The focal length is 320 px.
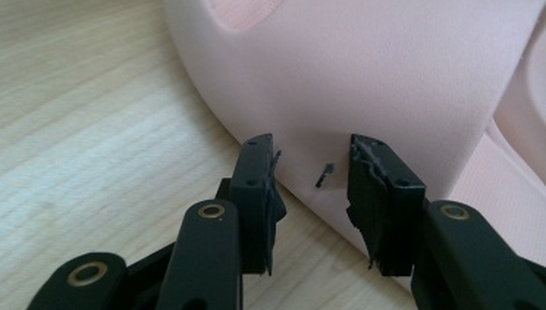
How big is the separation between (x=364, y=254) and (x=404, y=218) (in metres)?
0.079

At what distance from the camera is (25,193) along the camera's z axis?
0.114 m

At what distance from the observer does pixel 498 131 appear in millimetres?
197

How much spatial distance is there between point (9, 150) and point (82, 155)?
2.3 centimetres

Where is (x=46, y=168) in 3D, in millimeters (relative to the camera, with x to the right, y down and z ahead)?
(-83, 5, 118)

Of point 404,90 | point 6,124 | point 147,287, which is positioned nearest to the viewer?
point 147,287

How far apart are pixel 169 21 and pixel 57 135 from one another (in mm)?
65

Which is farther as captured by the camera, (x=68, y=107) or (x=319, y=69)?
(x=68, y=107)

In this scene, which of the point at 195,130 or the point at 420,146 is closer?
the point at 420,146

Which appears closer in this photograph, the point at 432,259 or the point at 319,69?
the point at 432,259

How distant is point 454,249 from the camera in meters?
0.060

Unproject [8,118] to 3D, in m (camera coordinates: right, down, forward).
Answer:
(-0.097, -0.013, 0.118)

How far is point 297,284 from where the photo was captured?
0.442ft

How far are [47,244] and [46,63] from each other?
0.069m

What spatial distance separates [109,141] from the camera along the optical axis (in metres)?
0.126

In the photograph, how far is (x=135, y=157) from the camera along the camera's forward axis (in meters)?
0.128

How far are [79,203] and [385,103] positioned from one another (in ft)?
0.370

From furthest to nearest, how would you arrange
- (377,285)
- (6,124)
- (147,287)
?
(377,285) > (6,124) > (147,287)

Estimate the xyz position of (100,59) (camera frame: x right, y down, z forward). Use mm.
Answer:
(-71, -39, 133)

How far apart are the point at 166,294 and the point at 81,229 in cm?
8.3

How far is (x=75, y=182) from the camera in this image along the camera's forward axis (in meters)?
0.119

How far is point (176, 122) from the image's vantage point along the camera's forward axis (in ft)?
0.447

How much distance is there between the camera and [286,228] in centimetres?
14.0
